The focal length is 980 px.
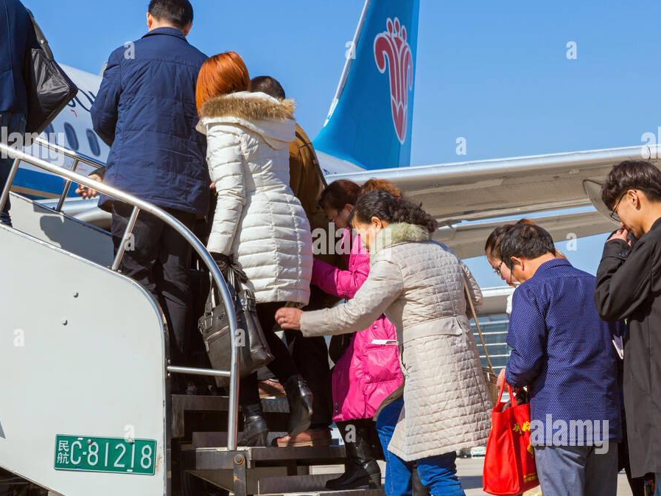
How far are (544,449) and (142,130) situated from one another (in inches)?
85.8

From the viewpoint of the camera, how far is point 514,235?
14.0 ft

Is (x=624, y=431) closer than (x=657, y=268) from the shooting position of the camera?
No

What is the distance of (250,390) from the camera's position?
425 centimetres

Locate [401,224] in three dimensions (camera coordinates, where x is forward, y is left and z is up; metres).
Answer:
(4.19, -0.31, 0.10)

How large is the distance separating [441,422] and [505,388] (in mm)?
799

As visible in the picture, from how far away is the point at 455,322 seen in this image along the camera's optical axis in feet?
13.3

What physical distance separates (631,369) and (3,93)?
9.86 ft

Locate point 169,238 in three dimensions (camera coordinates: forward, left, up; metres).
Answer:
(4.25, 0.69, 0.04)

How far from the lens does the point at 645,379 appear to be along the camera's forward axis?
348cm

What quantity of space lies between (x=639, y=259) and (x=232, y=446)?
5.52 ft

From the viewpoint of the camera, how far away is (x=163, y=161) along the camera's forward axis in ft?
14.1

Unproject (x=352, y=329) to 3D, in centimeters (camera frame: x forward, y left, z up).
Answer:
(403, -9, -33)

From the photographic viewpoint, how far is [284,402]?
16.1 ft

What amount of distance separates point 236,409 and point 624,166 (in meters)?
1.76

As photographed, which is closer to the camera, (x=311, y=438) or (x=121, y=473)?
(x=121, y=473)

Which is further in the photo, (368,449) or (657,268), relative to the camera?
(368,449)

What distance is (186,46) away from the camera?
4.60 m

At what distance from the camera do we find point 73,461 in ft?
11.7

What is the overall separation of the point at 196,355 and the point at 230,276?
0.53m

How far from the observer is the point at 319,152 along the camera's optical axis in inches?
697
